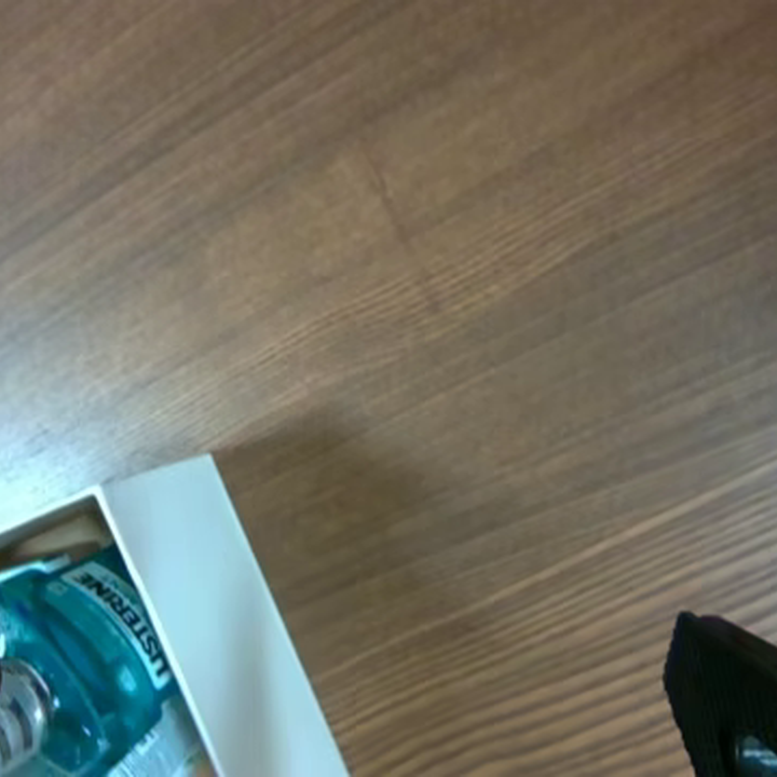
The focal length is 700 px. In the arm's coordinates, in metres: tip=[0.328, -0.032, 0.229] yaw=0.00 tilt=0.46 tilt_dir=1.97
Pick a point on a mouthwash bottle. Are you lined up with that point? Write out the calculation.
Mouthwash bottle: at (89, 715)
Where the gripper would land: (448, 455)
Gap right in the image ≈ -0.109 m
Gap up in the image ≈ -0.076 m
Image right, in the arm's axes = (cos(yaw), sin(yaw)) = (cos(0.00), sin(0.00)) = (1.000, 0.000)
Image up, in the arm's axes = (-sin(yaw), cos(yaw)) = (0.000, 1.000)
Move = gap right × image right + gap up × image up = -0.109 × (1.000, 0.000) + (-0.076) × (0.000, 1.000) = (-0.109, -0.076) m
New position = tip + move = (0.328, -0.032) + (-0.109, -0.076) = (0.219, -0.108) m
Length of the move = √((-0.109)² + (-0.076)²) = 0.133 m
Lined up (within 0.02 m)? 0.133 ≥ 0.02, so no
